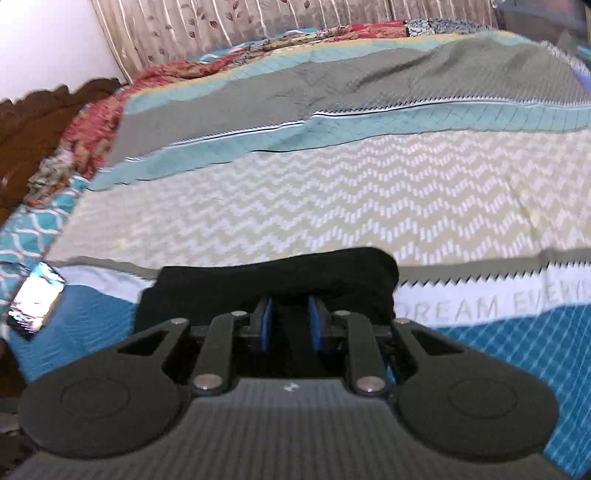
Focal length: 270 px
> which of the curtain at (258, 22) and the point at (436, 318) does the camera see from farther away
the curtain at (258, 22)
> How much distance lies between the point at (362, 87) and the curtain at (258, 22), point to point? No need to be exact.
0.95 metres
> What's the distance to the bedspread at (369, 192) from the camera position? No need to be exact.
0.34 metres
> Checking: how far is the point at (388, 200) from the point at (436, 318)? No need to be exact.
0.16 metres
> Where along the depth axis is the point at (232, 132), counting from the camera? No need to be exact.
0.60 metres
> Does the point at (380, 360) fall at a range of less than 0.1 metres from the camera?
yep
